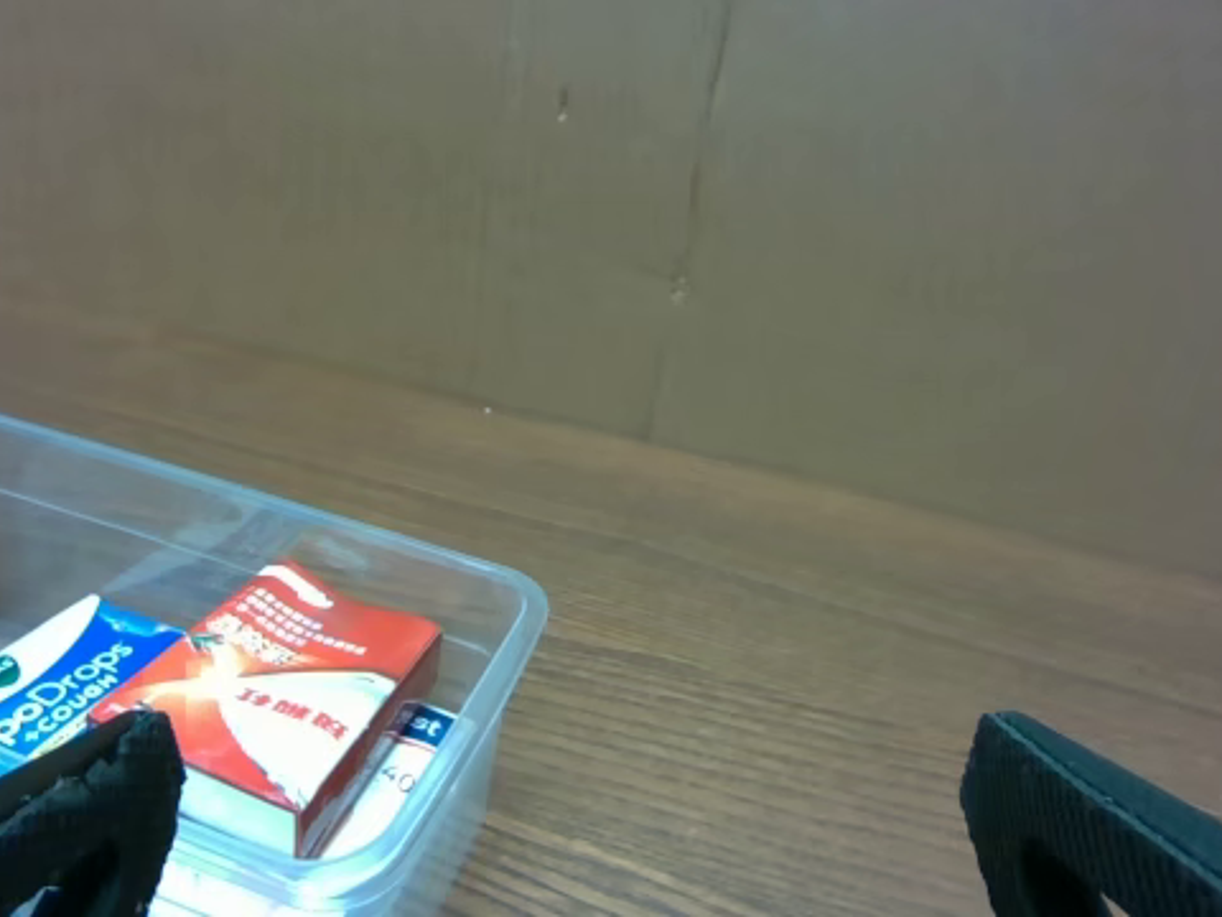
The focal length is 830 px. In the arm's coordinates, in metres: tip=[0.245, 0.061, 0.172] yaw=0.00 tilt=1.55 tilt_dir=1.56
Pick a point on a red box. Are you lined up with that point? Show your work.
Red box: at (288, 686)
Going straight down, the gripper lands: below the picture
Error right in the picture ≈ -0.069 m
Error up in the picture ≈ 0.126 m
Picture right, in the arm's axes = (cos(yaw), sin(yaw)) = (cos(0.00), sin(0.00)) = (1.000, 0.000)
Picture up, in the arm's axes = (-sin(yaw), cos(yaw)) = (0.000, 1.000)
Move = error right · picture right + error up · picture up = -0.069 · (1.000, 0.000) + 0.126 · (0.000, 1.000) = (-0.069, 0.126) m
New position = tip + move = (0.245, 0.061) + (-0.069, 0.126) = (0.176, 0.187) m
Distance to move = √((-0.069)² + 0.126²) = 0.144 m
Lined up (within 0.02 m)? 0.144 ≥ 0.02, so no
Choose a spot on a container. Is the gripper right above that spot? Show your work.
Container: at (95, 520)
Going straight down, the gripper lands: below the picture
Error right in the picture ≈ -0.176 m
Error up in the picture ≈ 0.220 m
Picture right, in the arm's axes = (cos(yaw), sin(yaw)) = (cos(0.00), sin(0.00)) = (1.000, 0.000)
Picture up, in the arm's axes = (-sin(yaw), cos(yaw)) = (0.000, 1.000)
Move = error right · picture right + error up · picture up = -0.176 · (1.000, 0.000) + 0.220 · (0.000, 1.000) = (-0.176, 0.220) m
New position = tip + move = (0.245, 0.061) + (-0.176, 0.220) = (0.069, 0.281) m
Distance to move = √((-0.176)² + 0.220²) = 0.282 m
Lined up (within 0.02 m)? 0.282 ≥ 0.02, so no
